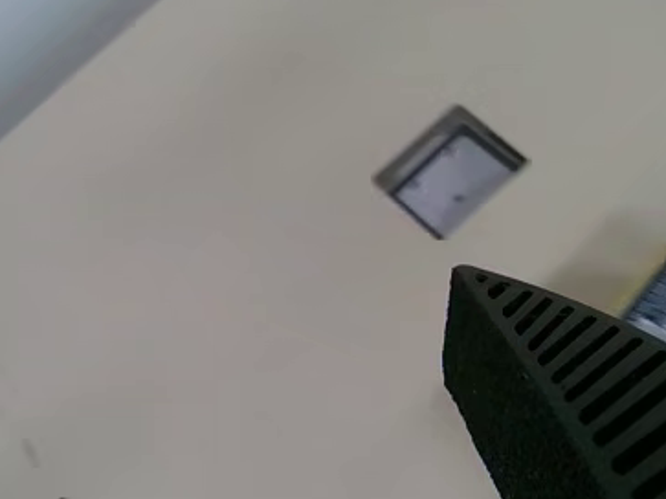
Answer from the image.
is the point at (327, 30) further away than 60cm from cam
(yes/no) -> no
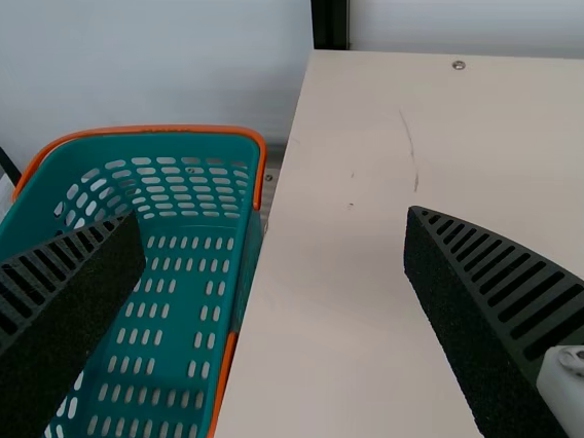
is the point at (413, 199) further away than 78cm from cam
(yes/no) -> no
